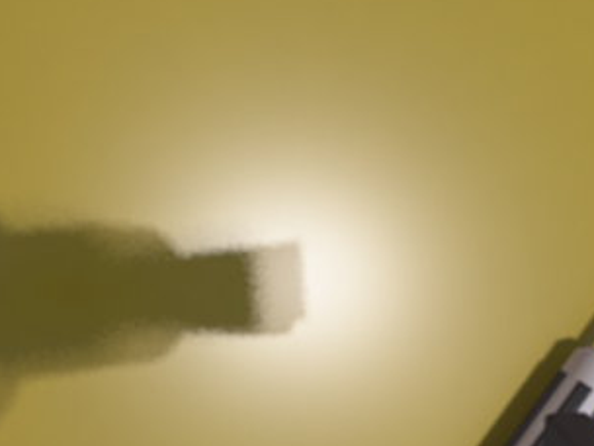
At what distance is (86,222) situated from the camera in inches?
7.09

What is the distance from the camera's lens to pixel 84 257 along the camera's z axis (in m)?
0.181

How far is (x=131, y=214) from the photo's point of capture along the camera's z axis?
183mm

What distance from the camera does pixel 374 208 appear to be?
0.199 metres

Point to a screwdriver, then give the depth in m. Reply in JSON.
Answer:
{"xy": [565, 392], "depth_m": 0.206}

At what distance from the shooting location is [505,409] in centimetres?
21.4

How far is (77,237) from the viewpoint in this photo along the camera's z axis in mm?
180

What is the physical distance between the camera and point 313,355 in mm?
198

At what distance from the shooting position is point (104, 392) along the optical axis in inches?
7.25
